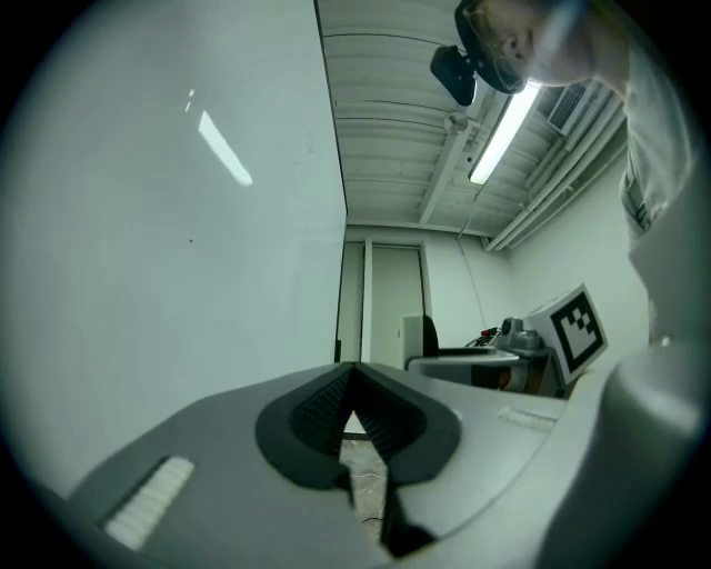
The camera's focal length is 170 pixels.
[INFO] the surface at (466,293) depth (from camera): 68.2 in
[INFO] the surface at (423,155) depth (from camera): 48.8 in
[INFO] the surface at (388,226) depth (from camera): 82.4 in
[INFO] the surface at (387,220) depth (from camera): 76.3 in
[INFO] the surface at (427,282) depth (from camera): 73.1 in
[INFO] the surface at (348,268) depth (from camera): 79.9 in
